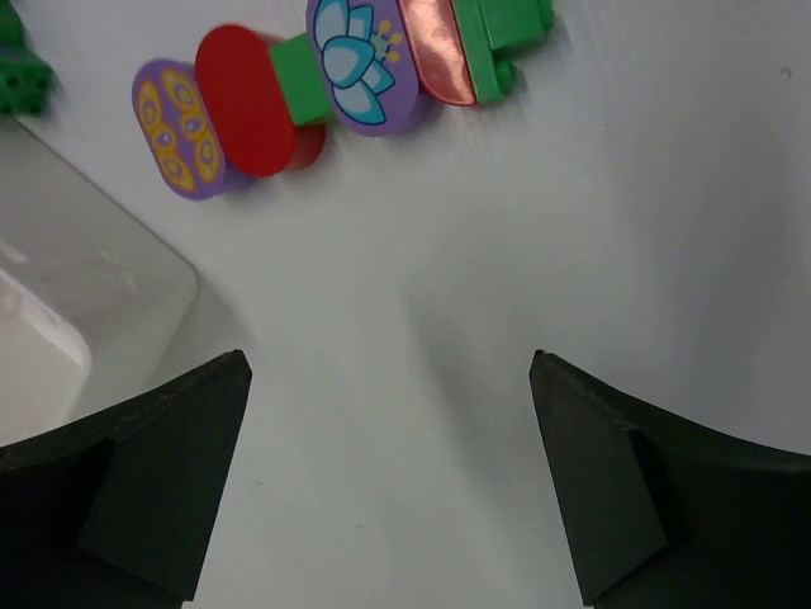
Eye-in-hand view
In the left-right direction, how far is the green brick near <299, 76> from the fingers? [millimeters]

Left 38 millimeters

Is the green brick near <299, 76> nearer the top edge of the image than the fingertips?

Yes

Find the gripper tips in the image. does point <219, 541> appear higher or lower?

Lower

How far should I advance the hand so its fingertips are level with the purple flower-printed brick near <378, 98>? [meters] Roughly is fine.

0.11 meters

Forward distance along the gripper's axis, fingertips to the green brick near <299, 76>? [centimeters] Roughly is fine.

12 centimeters

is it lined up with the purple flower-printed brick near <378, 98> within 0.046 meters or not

Yes

